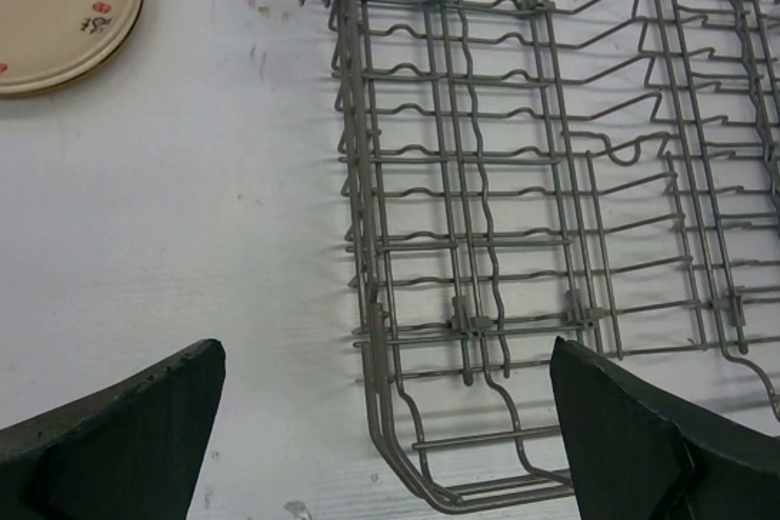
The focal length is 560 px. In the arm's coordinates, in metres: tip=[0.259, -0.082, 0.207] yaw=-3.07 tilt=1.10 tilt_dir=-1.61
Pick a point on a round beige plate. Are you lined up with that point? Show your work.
Round beige plate: pixel (40, 9)
Going straight down, the gripper lands at: (323, 405)
Gap right in the image ≈ -0.174 m
Gap up in the image ≈ 0.220 m
Image right, in the arm's axes = (cos(yaw), sin(yaw)) = (cos(-3.07), sin(-3.07)) = (-0.997, -0.072)
Image up, in the arm's axes = (-sin(yaw), cos(yaw)) = (0.072, -0.997)
Move = gap right × image right + gap up × image up = -0.174 × (-0.997, -0.072) + 0.220 × (0.072, -0.997) = (0.189, -0.207) m
Target = tip + move = (0.259, -0.082) + (0.189, -0.207) = (0.448, -0.289) m
Length of the move = √(0.189² + (-0.207)²) = 0.280 m
Lined up (within 0.02 m)? 0.280 ≥ 0.02, so no
